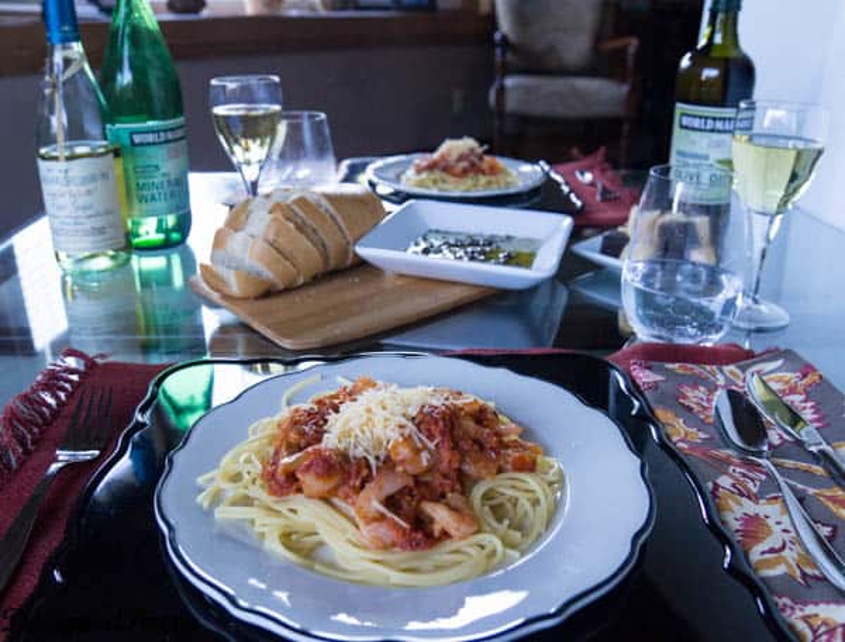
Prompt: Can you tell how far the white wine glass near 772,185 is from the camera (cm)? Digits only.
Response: 100.6

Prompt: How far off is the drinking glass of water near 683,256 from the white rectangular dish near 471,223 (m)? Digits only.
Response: 0.313

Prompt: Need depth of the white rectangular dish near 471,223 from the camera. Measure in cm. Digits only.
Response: 119.5

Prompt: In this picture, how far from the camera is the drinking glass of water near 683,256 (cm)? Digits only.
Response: 92.9

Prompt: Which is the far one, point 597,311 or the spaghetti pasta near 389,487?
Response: point 597,311

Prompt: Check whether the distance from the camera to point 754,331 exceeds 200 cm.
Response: No.

